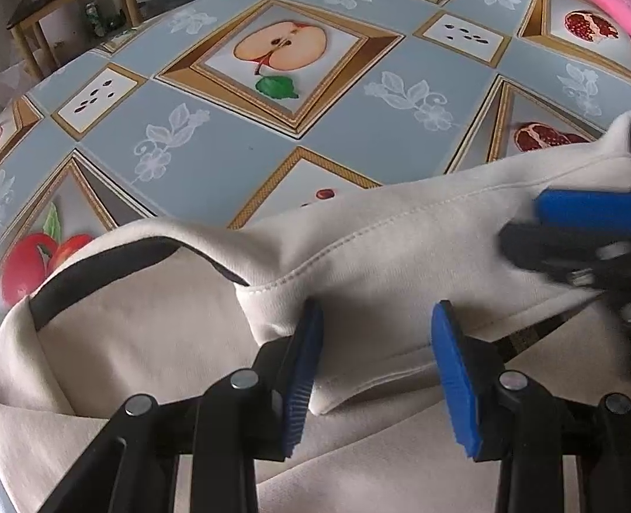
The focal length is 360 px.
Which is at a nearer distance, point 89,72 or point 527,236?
point 527,236

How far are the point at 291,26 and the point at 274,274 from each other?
0.222 metres

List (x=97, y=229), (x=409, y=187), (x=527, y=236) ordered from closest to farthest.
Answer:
(x=527, y=236), (x=409, y=187), (x=97, y=229)

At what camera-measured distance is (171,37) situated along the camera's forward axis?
244 mm

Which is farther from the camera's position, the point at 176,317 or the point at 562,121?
the point at 562,121

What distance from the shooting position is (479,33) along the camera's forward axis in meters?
0.233

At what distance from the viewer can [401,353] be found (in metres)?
0.120

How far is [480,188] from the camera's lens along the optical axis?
0.126 m

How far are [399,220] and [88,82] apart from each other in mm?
276

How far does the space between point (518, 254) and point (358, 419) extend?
0.079 meters

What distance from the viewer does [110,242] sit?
0.126 m

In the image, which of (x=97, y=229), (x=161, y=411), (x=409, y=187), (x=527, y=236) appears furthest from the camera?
(x=97, y=229)

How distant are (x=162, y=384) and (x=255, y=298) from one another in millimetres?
53

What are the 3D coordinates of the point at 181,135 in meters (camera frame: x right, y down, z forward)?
(-0.080, -0.068, 0.191)

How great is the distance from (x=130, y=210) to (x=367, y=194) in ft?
0.406

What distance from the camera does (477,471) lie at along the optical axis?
0.320 ft

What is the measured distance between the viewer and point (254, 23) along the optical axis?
9.56 inches

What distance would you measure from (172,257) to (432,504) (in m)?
0.132

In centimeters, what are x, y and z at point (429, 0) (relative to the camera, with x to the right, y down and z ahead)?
(9.7, -23.7, 25.9)

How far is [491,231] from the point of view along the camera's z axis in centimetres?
11.9

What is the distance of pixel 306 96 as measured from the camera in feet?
0.657

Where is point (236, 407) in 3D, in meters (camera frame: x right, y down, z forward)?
(-0.018, 0.033, 0.073)
